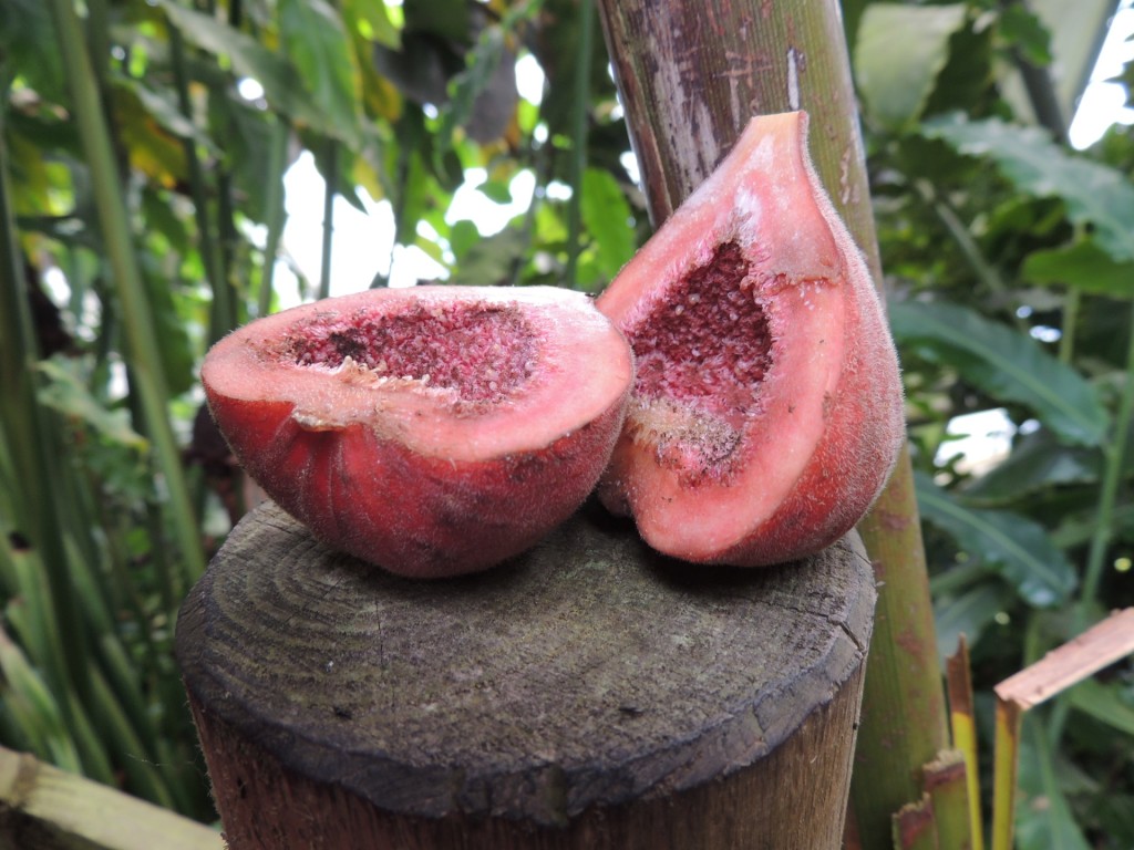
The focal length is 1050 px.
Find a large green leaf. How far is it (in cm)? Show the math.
Pixel: (1003, 366)
Edges: (893, 304), (1105, 425)
Span in pixels = √((1105 - 893)² + (425 - 304)²) = 244 px
Physical span ≈ 12.0 cm
Depth = focal length · physical span / span in pixels = 1050 · 12.0 / 244 = 51.6 cm
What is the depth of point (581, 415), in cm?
27.7
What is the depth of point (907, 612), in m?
0.347
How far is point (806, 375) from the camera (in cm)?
28.9
